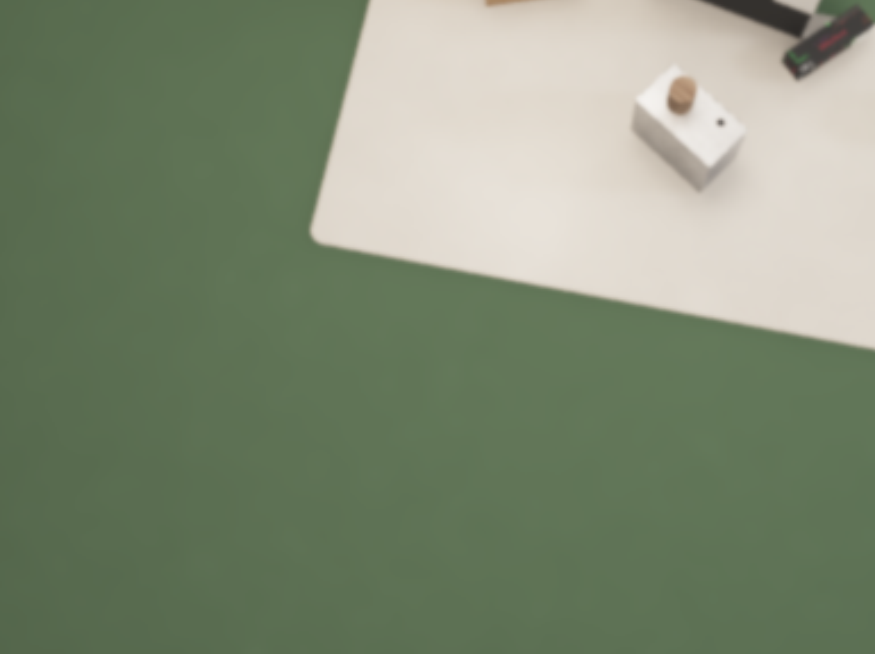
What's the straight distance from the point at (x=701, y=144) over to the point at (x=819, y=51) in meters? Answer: 0.127 meters.
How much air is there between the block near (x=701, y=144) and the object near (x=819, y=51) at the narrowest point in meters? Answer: 0.072 meters.
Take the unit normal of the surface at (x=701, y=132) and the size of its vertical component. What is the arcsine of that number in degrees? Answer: 90 deg.
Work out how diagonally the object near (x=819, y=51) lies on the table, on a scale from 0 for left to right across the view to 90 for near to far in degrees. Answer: 34 deg.
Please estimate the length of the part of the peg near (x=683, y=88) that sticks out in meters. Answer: 0.023 meters.
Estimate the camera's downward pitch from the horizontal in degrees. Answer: 77 deg.
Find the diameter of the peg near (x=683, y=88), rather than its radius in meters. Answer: 0.018 meters.
